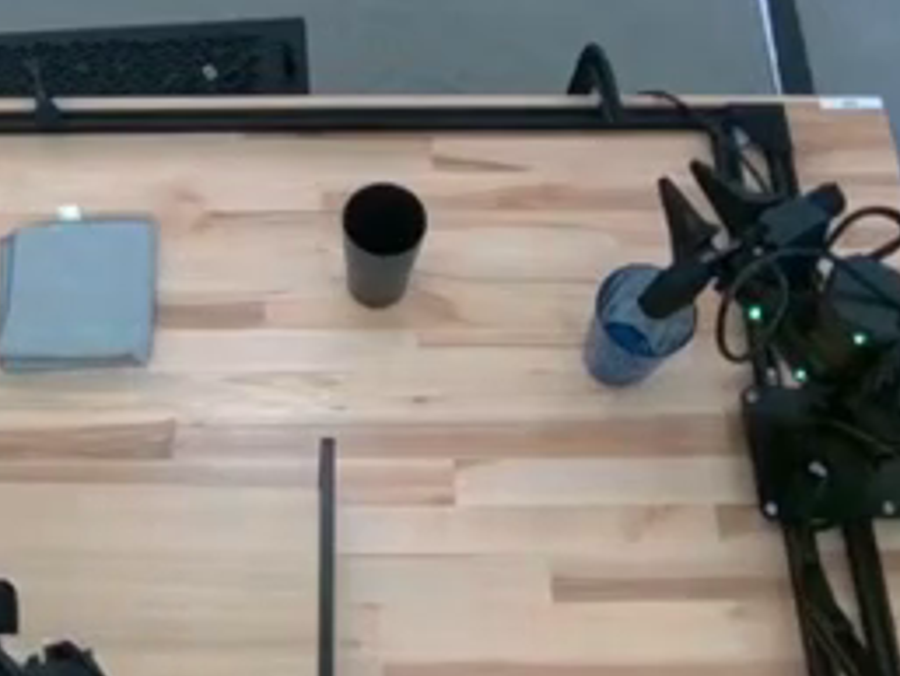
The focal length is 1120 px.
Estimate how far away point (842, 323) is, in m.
0.802
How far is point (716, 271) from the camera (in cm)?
90.4
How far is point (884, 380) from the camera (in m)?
0.833
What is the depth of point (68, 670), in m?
0.736
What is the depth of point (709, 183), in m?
0.952
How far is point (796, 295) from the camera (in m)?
0.872
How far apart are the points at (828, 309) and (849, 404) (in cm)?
13.6
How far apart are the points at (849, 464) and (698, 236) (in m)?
0.235
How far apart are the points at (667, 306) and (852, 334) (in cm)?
13.8
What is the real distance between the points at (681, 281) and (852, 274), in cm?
12.2
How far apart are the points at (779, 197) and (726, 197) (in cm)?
4.4
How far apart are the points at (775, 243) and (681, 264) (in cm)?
7.3
